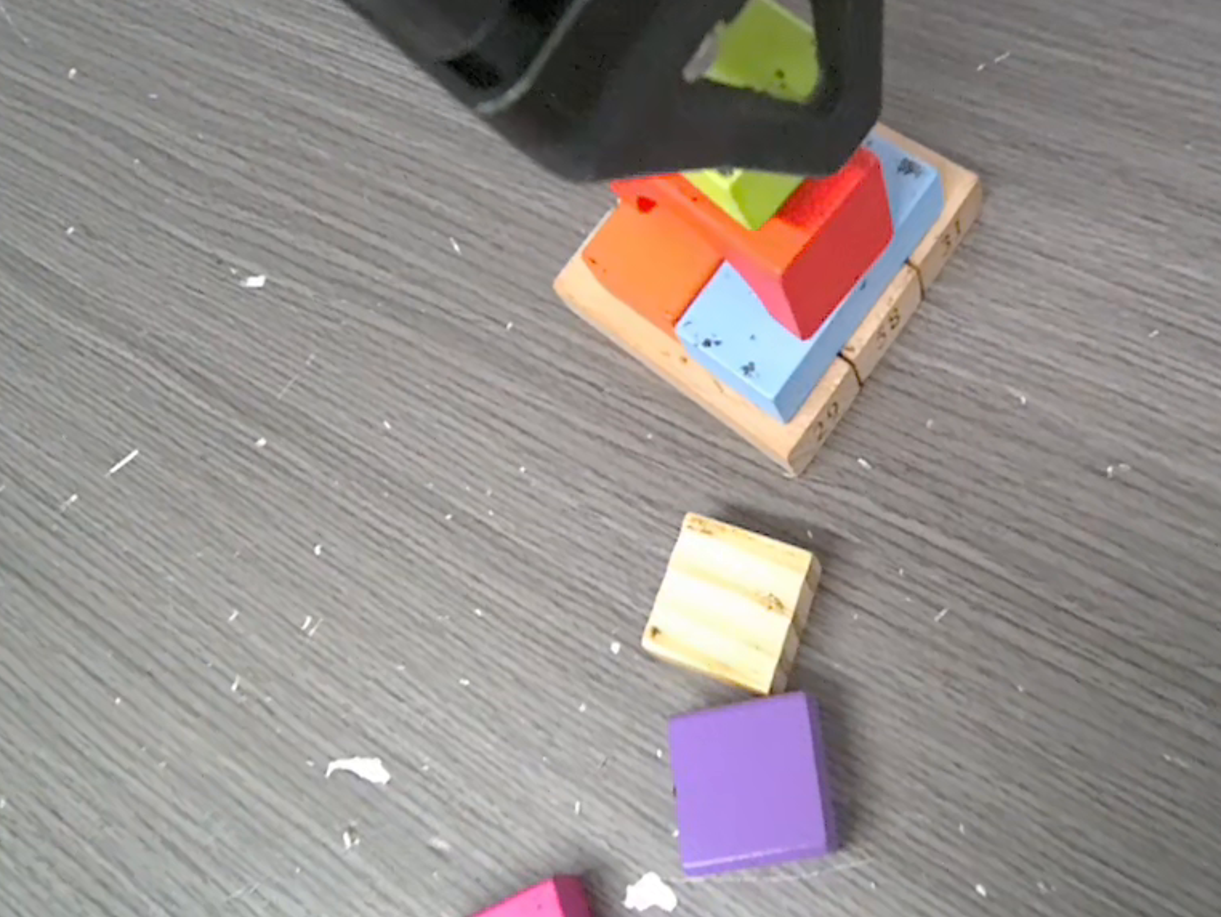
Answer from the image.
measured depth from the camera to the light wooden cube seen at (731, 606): 0.23 m
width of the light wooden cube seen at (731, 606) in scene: 0.03 m
